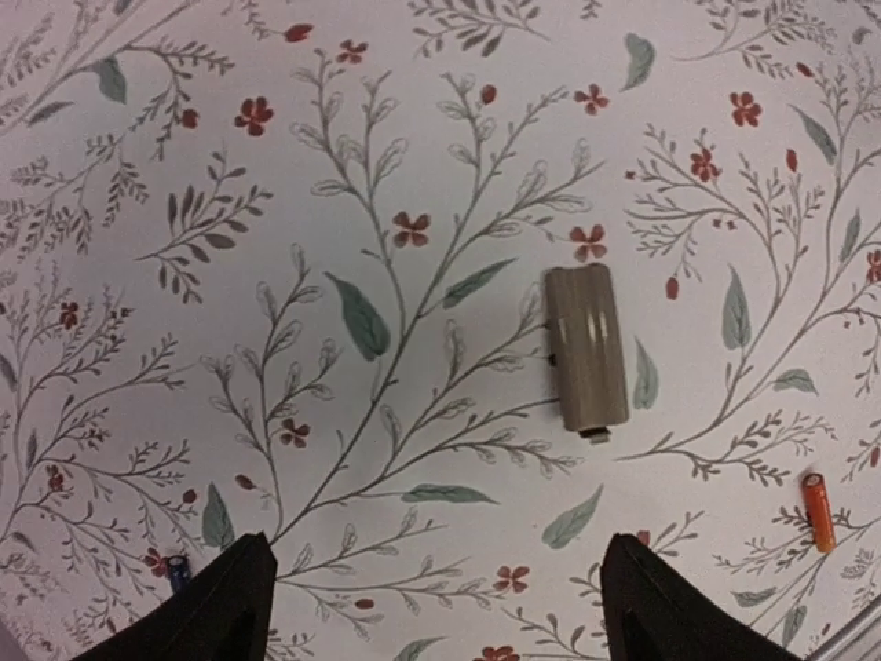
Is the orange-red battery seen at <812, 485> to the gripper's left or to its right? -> right
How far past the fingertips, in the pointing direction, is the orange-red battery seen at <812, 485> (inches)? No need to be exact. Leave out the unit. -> 2
